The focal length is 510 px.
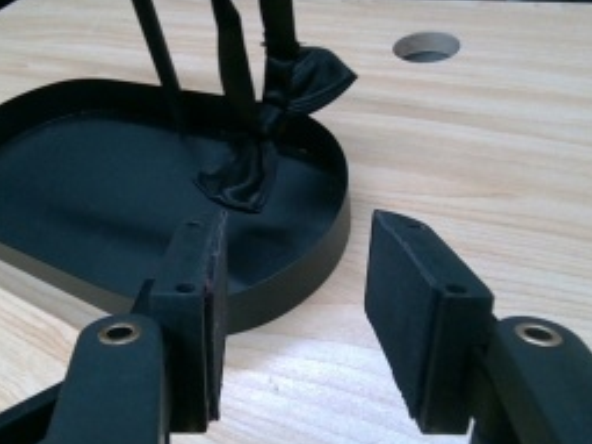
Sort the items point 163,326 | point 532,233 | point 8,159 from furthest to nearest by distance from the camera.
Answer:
point 8,159
point 532,233
point 163,326

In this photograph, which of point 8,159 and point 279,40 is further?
point 8,159

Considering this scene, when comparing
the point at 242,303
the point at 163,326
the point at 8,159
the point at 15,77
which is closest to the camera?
the point at 163,326

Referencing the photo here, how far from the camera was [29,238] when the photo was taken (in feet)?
0.990

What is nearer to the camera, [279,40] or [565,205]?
[279,40]

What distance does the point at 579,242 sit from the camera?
0.250 metres

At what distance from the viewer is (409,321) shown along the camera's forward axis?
0.084m

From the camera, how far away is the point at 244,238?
0.907ft

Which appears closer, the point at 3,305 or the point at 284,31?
the point at 284,31

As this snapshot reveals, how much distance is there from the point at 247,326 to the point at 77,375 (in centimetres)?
17.9

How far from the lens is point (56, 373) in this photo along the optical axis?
23.3cm

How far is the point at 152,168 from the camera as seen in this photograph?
334 mm

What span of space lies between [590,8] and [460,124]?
181 millimetres

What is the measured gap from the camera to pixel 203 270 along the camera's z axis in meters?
0.080

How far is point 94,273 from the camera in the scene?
0.898 ft

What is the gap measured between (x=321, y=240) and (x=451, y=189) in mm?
97

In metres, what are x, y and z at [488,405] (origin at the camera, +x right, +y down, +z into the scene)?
(0.027, 0.026, 0.072)

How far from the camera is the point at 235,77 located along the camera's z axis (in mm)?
228

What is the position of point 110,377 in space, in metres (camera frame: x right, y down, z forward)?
(-0.023, 0.019, 0.059)

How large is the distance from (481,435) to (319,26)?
430mm

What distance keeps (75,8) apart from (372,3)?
0.353 meters

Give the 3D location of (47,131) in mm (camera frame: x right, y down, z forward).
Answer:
(-198, -72, 389)

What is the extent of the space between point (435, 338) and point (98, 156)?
32.7 cm
